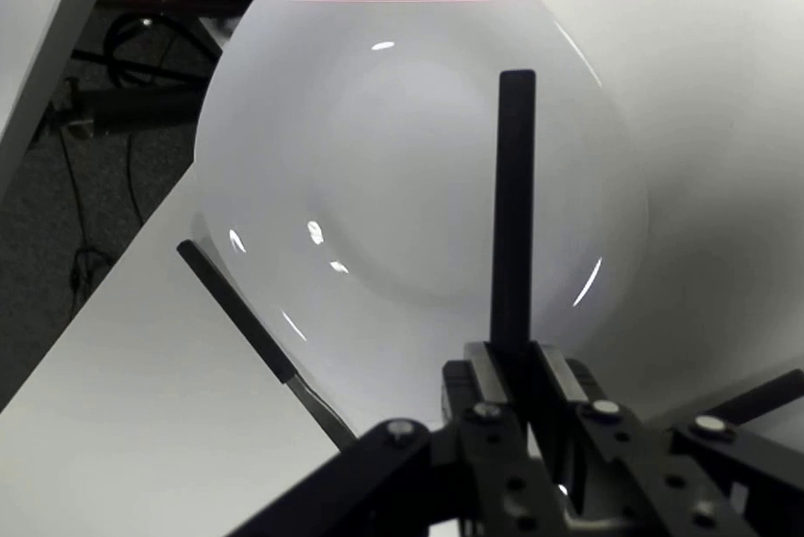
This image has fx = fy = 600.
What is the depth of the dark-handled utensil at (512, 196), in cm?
16.4
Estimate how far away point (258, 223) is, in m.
0.337
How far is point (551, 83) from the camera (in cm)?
23.4
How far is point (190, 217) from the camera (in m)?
0.389
